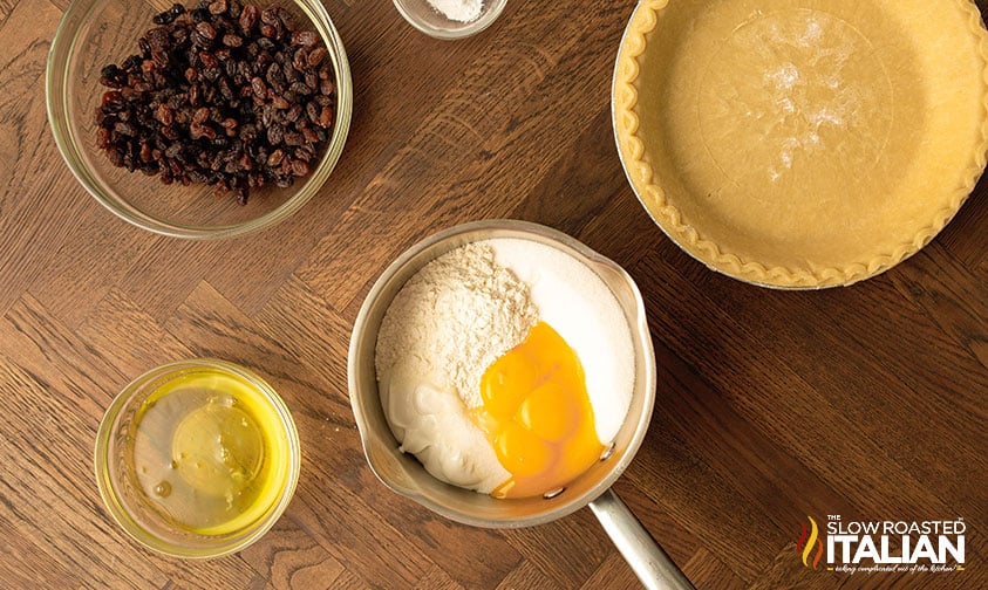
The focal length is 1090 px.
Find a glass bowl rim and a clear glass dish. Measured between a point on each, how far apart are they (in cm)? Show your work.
Glass bowl rim: at (115, 493), depth ~ 64.6 cm
Clear glass dish: at (196, 459), depth ~ 65.5 cm
Offset across the image ~ 4.9 cm
Depth offset = 65.5 - 64.6 = 0.9 cm
Distance = sqrt(offset across the image**2 + depth offset**2) = sqrt(4.9**2 + 0.9**2) = 5.0 cm
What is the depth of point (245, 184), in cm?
63.2
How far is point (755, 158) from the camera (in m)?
0.605
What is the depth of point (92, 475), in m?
0.665
